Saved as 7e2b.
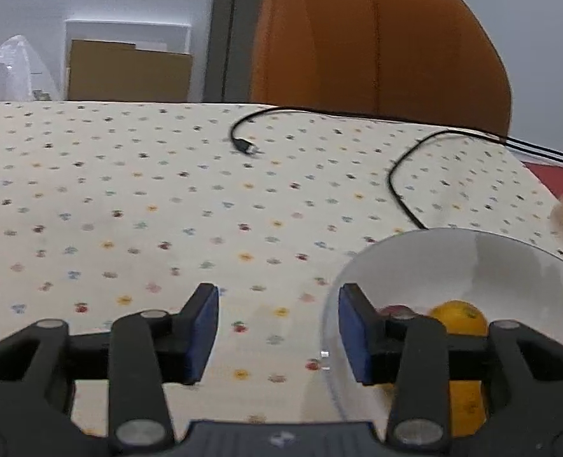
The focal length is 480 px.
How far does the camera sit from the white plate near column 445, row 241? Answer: about 29.0 centimetres
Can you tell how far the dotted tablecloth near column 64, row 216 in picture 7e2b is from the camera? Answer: about 31.3 centimetres
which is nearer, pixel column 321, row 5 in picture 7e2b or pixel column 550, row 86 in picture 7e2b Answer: pixel column 321, row 5 in picture 7e2b
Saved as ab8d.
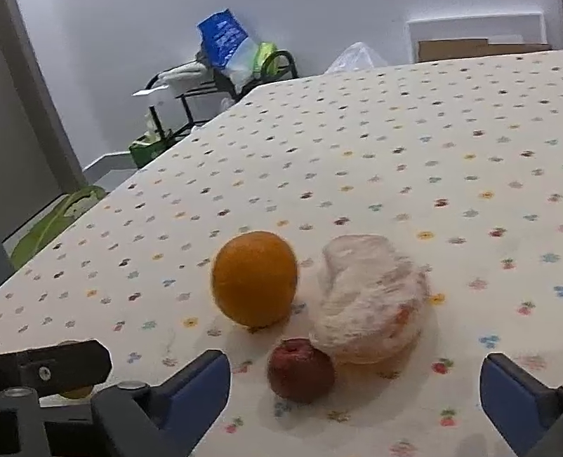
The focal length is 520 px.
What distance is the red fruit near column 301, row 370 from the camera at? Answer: about 18.9 centimetres
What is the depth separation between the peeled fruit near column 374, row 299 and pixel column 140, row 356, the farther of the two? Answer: about 4.8 centimetres
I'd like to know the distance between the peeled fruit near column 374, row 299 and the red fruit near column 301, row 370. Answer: about 4.0 centimetres
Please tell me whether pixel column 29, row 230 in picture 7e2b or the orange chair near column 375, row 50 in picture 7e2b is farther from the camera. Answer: the orange chair near column 375, row 50 in picture 7e2b
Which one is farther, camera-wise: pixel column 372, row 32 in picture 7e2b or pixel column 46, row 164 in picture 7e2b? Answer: pixel column 372, row 32 in picture 7e2b
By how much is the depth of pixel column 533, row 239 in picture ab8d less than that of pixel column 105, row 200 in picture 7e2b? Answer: 10.2 centimetres
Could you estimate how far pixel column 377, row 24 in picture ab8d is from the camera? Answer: about 173.6 centimetres
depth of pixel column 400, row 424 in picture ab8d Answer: about 17.3 centimetres
